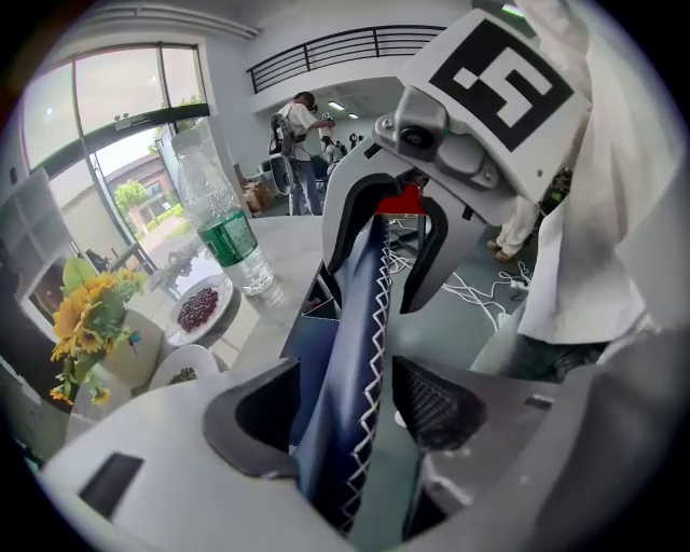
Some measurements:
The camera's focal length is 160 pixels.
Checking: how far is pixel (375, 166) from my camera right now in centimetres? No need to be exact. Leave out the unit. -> 11
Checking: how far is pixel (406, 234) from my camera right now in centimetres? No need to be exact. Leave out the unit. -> 159
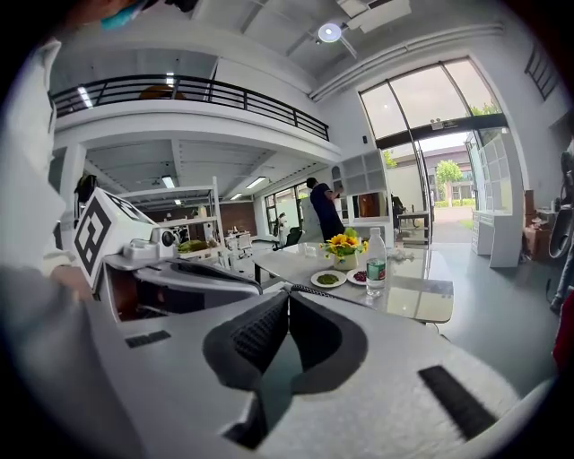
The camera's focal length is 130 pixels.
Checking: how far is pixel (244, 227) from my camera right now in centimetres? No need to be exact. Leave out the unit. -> 573
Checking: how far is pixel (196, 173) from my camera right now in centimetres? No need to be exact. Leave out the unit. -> 312
